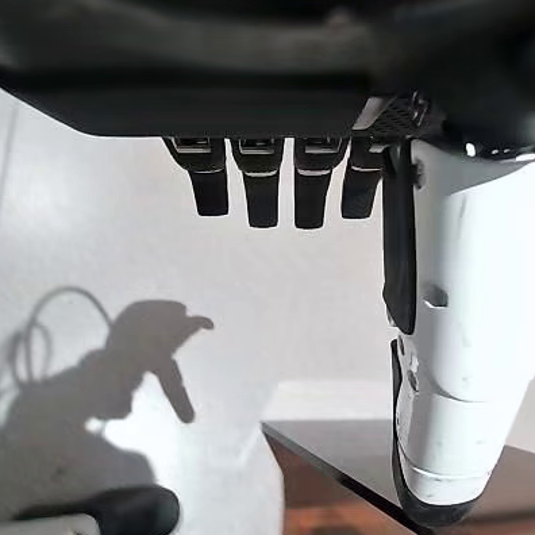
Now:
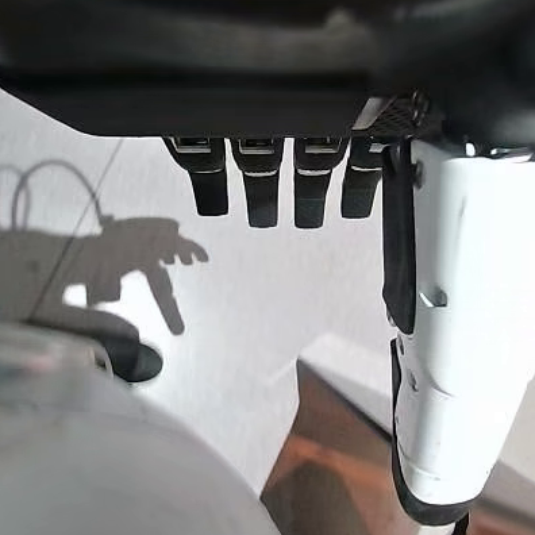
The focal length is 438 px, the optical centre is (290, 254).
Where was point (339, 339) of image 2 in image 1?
[298, 387]
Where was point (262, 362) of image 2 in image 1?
[226, 447]
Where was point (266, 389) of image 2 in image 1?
[241, 473]
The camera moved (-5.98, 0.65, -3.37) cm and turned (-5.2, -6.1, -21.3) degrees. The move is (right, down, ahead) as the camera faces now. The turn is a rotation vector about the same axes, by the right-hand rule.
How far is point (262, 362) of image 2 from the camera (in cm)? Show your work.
Match in image 1: (226, 447)
Lens distortion: small
Corrected for the turn = (226, 447) rotated by (5.2, 6.1, 21.3) degrees = (218, 373)
Parallax in x = 218 − 262 = -44 px
Pixels from centre = 218 − 290 = -72 px
Depth = (focal length × move right − pixels from centre × move ahead) / parallax = (438 × (-5.98) − (-72) × (-3.37)) / (-44) = (-2619.24 − 242.64) / (-44) = -2861.88 / (-44) = 65.0 cm
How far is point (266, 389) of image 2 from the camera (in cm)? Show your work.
Match in image 1: (241, 473)
Lens distortion: small
Corrected for the turn = (241, 473) rotated by (5.2, 6.1, 21.3) degrees = (223, 401)
Parallax in x = 223 − 266 = -43 px
Pixels from centre = 223 − 290 = -67 px
Depth = (focal length × move right − pixels from centre × move ahead) / parallax = (438 × (-5.98) − (-67) × (-3.37)) / (-43) = (-2619.24 − 225.79) / (-43) = -2845.03 / (-43) = 66.2 cm
